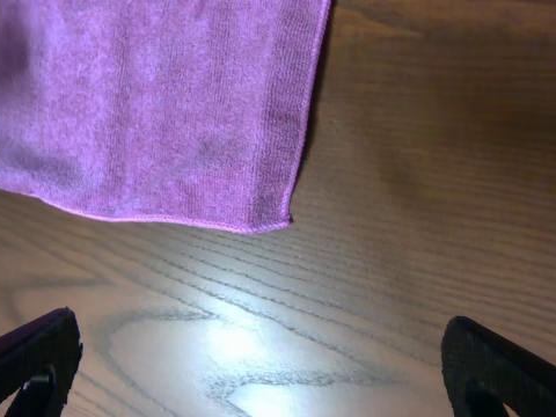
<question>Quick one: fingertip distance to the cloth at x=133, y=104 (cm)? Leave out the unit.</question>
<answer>20.4</answer>
